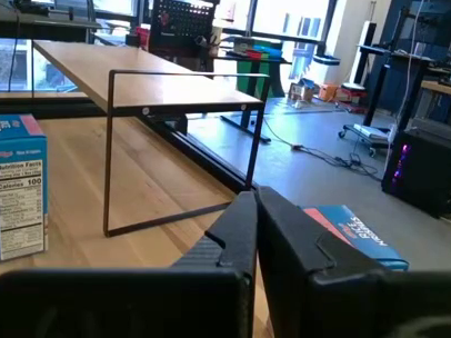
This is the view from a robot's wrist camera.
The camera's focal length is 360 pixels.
How far off is the box at (14, 136) from the hand's fingertips?
a. 17.3 centimeters
b. 27.2 centimeters
c. 42.9 centimeters

b. 27.2 centimeters

